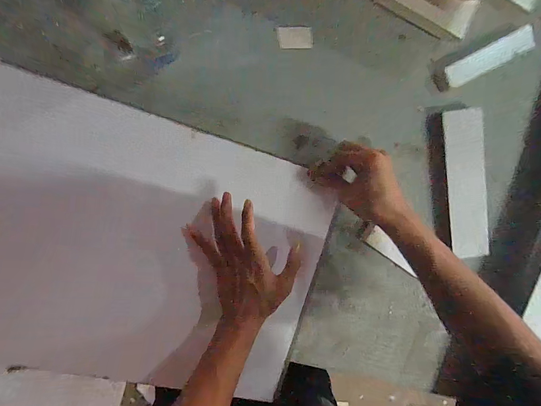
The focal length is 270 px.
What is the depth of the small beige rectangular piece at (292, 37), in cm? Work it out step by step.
Edges: (277, 37), (313, 37)
Actual size ~ 5.1 cm
Size in the image = 313 - 277 = 36 px
Depth = focal length * actual size / size in the image = 270 * 5.1 / 36 = 38.2 cm
